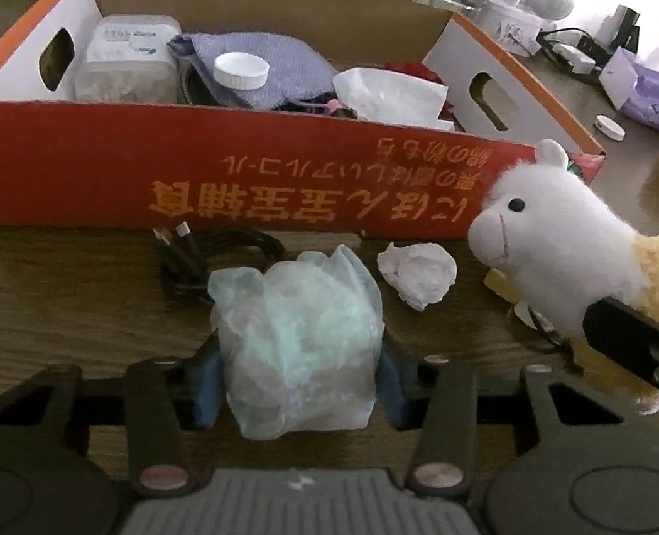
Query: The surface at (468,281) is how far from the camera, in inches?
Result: Approximately 9.6 inches
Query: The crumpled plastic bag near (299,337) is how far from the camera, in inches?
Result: Approximately 5.1 inches
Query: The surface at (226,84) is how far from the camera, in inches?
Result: Approximately 9.1 inches
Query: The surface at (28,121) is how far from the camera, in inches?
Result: Approximately 5.9 inches
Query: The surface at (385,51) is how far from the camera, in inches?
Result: Approximately 15.5 inches
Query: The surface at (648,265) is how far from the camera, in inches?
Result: Approximately 5.4 inches
